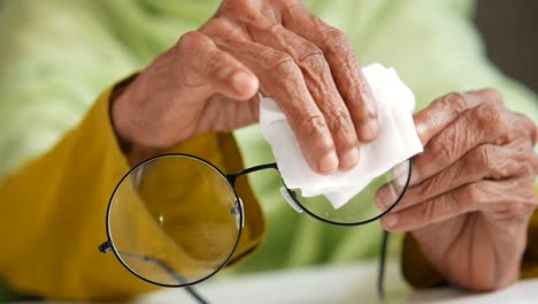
- the white tissue at (370,153) camera distance: 17.3 inches
- range the round lens at (174,220) to the black eyeglass frame at (241,215): 1.6 inches
- measured distance pixel (524,173) to the white tissue at (370,153): 3.7 inches
- the black eyeglass frame at (241,215) z distance from camera: 18.0 inches
- pixel (461,196) camera depth: 19.1 inches
